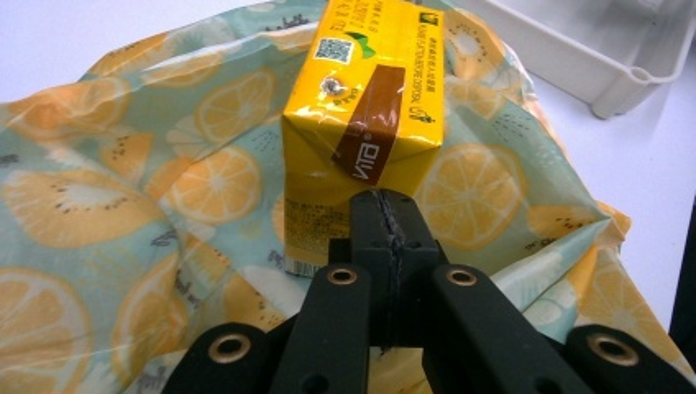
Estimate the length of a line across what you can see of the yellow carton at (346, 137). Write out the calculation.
Real size ≈ 4.2 cm
Edges: (284, 137), (442, 137)
Size in pixels = 442 − 284 = 158 px
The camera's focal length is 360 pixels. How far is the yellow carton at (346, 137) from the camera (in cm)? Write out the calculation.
Depth = focal length × real size / size in pixels = 360 × 4.2 / 158 = 9.6 cm
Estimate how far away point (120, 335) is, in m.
0.104
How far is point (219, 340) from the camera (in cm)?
5.8
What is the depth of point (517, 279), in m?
0.107
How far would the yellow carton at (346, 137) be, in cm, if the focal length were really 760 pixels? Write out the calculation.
Depth = focal length × real size / size in pixels = 760 × 4.2 / 158 = 20.2 cm
